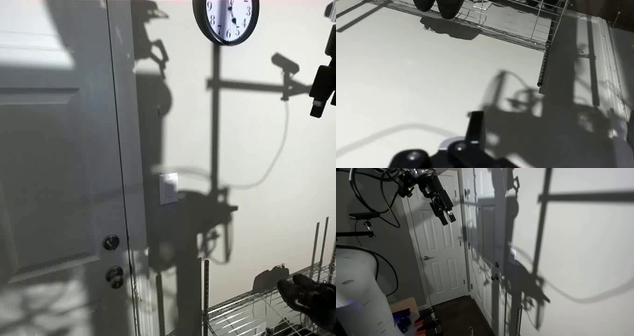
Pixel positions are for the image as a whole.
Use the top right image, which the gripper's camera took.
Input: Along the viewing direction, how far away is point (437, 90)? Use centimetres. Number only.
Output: 90.4
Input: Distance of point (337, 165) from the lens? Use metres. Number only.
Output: 0.654
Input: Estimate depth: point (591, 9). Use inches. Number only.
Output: 62.8
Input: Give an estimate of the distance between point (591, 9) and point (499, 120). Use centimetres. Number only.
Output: 112.9
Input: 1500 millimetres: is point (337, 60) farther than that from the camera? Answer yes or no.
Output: no
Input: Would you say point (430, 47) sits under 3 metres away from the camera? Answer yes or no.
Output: yes
